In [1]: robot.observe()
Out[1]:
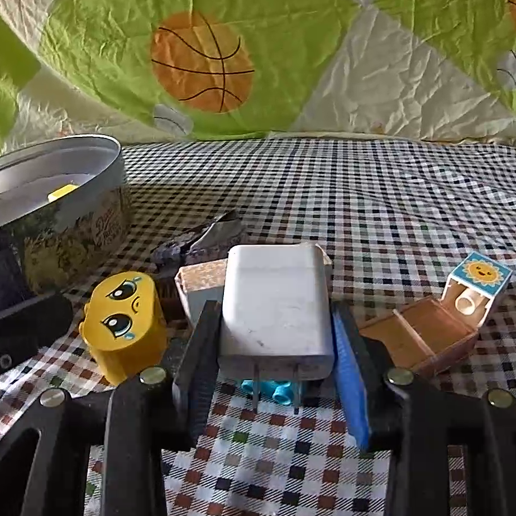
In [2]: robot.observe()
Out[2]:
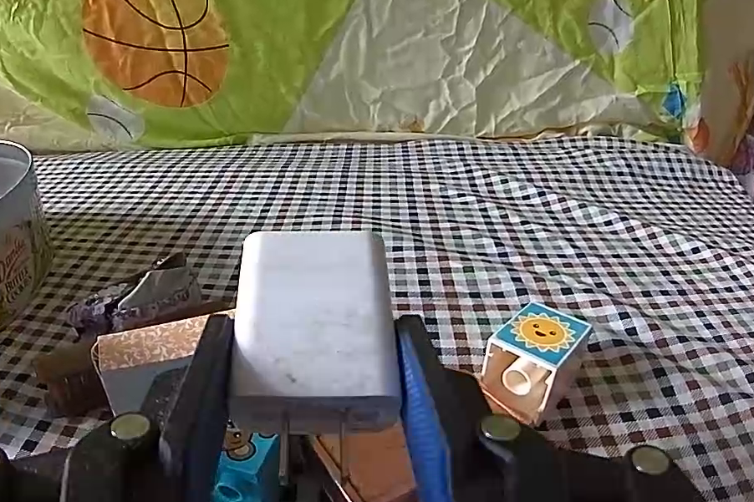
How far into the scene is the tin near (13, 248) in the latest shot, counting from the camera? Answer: 25.8 centimeters
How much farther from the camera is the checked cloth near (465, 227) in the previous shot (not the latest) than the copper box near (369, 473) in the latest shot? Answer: 13.4 centimeters
